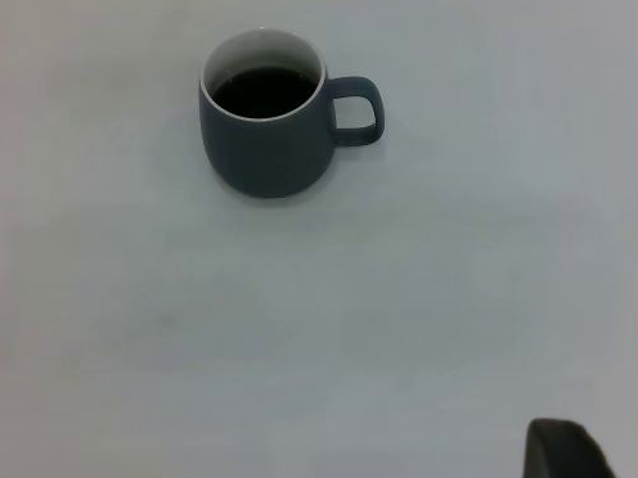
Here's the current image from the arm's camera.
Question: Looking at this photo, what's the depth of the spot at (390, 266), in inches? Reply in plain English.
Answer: The range from the camera to the spot at (390, 266) is 21.1 inches.

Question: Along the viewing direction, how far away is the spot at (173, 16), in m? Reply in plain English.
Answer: The distance from the camera to the spot at (173, 16) is 0.659 meters.

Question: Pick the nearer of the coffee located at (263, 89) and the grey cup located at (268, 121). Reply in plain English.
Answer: Between the grey cup located at (268, 121) and the coffee located at (263, 89), the nearer to the camera turns out to be the grey cup.

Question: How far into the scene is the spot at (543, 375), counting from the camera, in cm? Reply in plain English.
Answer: Along the camera's viewing axis, the spot at (543, 375) is 49.5 centimeters out.

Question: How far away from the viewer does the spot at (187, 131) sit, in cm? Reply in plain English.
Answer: The distance between the lens and the spot at (187, 131) is 59.7 centimeters.

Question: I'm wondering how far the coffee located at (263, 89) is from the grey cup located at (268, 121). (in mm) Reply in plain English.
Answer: The straight-line distance between the grey cup located at (268, 121) and the coffee located at (263, 89) is 84 millimeters.

